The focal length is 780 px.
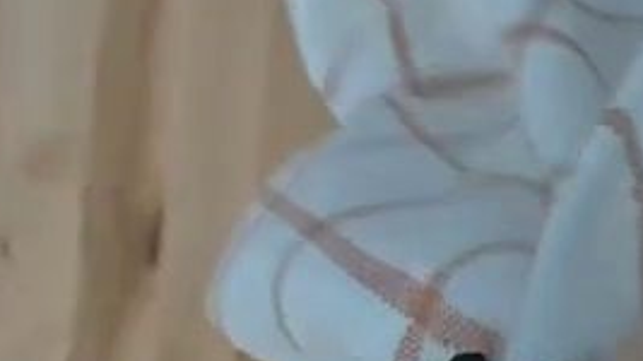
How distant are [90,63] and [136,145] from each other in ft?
0.166

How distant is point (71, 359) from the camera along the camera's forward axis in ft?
1.290

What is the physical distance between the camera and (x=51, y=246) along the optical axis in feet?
1.333

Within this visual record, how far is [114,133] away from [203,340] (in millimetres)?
113

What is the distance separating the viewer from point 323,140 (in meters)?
0.365

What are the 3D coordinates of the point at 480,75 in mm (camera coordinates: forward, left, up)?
(327, -67, 44)

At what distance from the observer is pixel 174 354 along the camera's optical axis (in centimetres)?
37.5

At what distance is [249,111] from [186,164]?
0.040 meters

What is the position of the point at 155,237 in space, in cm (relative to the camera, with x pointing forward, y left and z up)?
(38.8, 7.8, -2.8)

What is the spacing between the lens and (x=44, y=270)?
0.406 meters

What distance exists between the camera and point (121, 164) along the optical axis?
0.400 m

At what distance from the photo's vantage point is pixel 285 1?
0.383 metres

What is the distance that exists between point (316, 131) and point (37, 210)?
0.151 metres

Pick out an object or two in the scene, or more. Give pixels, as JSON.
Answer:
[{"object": "towel", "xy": [543, 359]}]

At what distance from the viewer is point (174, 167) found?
0.390 metres
